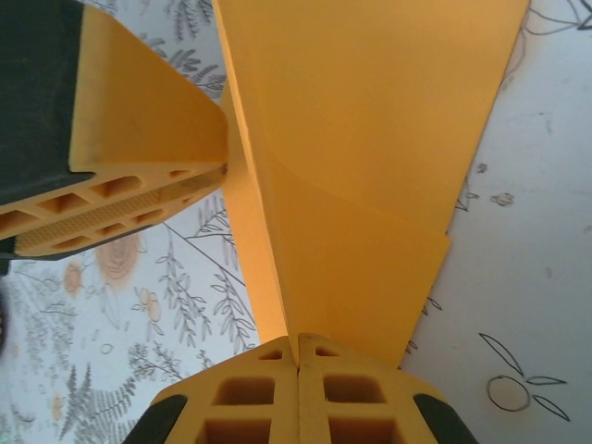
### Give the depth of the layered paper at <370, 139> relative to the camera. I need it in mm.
100 mm

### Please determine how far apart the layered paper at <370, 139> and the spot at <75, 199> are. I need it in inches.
3.0 in

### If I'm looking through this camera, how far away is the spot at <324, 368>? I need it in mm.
73 mm

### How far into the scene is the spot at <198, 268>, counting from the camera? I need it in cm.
15.1 cm

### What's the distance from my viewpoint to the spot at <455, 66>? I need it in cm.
9.5 cm

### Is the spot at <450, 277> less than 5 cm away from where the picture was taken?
no

